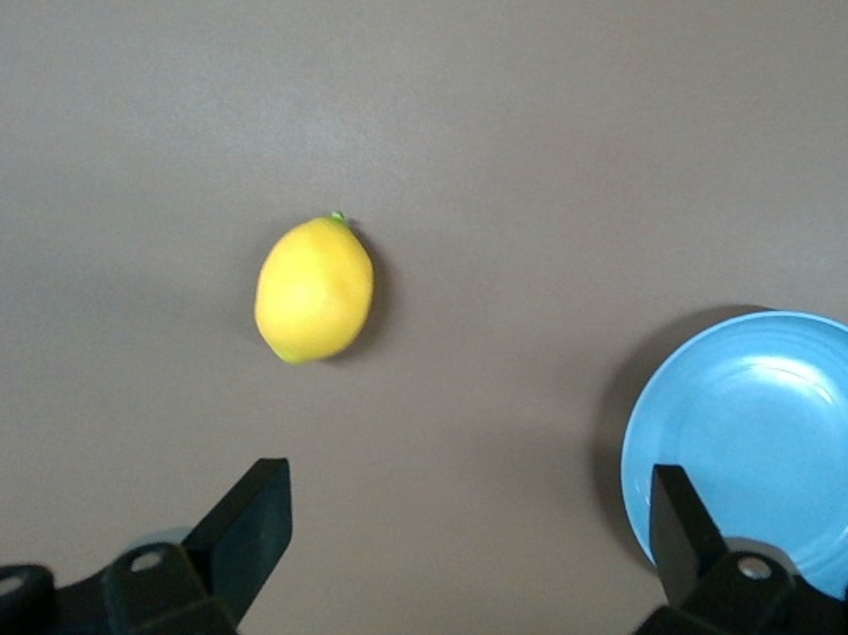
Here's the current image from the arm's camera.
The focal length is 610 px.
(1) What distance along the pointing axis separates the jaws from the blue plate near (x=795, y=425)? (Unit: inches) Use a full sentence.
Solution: Along the tool axis, the blue plate near (x=795, y=425) sits beyond the tool tip by 9.2 in.
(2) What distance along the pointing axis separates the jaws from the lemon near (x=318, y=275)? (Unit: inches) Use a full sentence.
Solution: Along the tool axis, the lemon near (x=318, y=275) sits beyond the tool tip by 7.8 in.
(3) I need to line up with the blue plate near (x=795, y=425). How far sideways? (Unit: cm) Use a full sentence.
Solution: The left/right displacement of the blue plate near (x=795, y=425) relative to the tool tip is 19.8 cm to the right.
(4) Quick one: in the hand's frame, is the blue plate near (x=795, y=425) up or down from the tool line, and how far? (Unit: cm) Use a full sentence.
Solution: The gripper's vertical error to the blue plate near (x=795, y=425), expressed in its own frame, is 6.6 cm down.
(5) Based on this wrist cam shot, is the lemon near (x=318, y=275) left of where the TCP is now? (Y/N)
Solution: Y
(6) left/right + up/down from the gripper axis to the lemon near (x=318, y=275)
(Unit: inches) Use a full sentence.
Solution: Aligning the claw with the lemon near (x=318, y=275) in gripper coordinates takes 4.0 in to the left and 1.5 in up.
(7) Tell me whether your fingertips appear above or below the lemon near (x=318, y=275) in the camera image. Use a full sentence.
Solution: The fingertips appear below the lemon near (x=318, y=275) in the camera image.
